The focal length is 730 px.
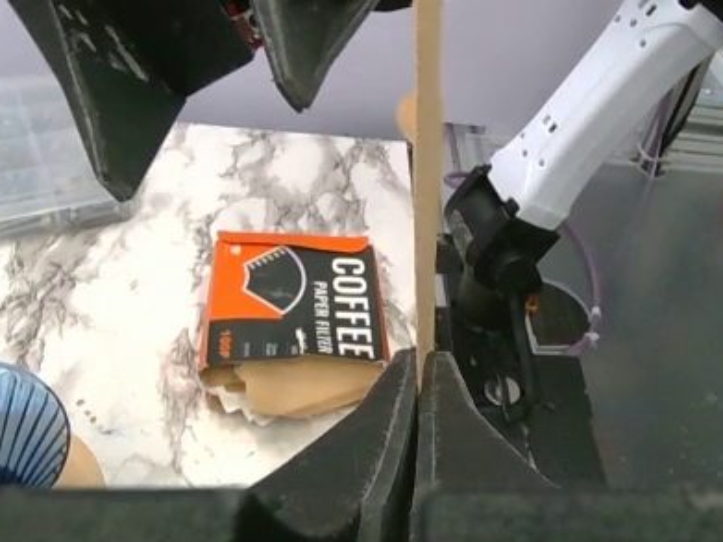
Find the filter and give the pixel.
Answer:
[428,100]

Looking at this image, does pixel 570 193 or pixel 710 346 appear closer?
pixel 570 193

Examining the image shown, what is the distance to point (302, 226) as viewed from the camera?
0.738 metres

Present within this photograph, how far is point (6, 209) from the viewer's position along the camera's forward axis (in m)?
0.660

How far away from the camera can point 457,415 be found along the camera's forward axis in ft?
0.342

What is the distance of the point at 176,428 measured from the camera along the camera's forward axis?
22.21 inches

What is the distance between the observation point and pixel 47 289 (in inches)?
25.56

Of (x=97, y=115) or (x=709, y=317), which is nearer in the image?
(x=97, y=115)

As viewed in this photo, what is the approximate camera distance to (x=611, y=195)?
833 millimetres

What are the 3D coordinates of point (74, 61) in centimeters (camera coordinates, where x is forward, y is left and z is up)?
(25.7, 9.5, 7.0)

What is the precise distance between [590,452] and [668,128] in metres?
0.469

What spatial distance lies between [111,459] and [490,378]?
30.0cm

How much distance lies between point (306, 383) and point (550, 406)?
0.689 ft

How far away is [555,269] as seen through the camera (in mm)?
730

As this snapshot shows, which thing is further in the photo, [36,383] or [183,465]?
[183,465]

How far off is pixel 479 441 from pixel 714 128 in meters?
1.026

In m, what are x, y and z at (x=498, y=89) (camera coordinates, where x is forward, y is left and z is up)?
(0.848, -0.163, 0.215)

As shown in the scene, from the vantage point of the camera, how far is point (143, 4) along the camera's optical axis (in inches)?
11.38
